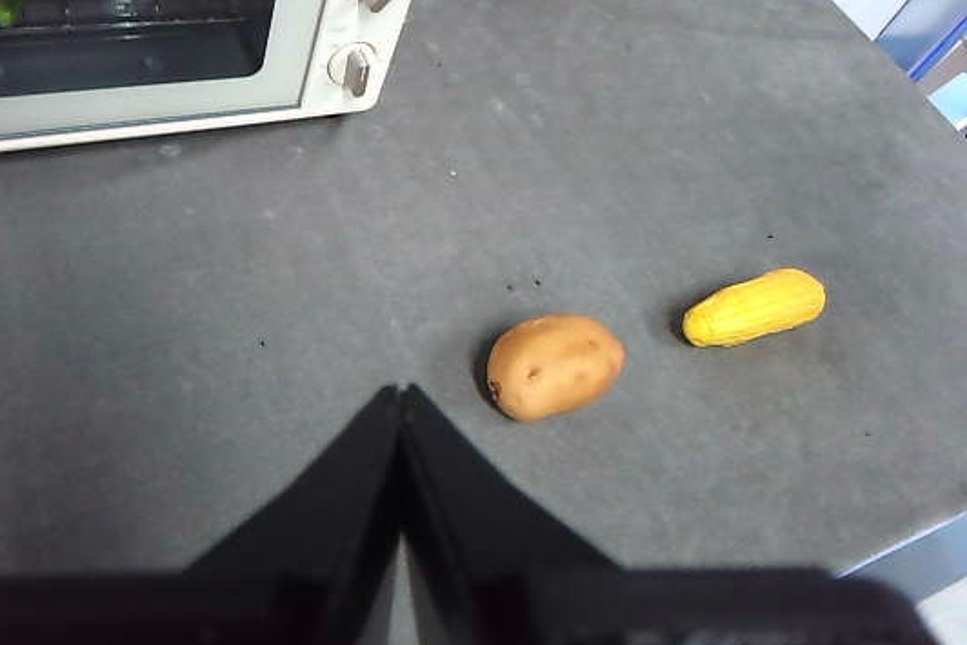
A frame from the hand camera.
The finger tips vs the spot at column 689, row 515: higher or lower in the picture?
Higher.
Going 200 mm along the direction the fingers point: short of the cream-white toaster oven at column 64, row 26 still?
Yes.
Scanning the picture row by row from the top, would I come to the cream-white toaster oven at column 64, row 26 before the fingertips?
Yes.
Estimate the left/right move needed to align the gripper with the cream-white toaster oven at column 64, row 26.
194 mm to the left.
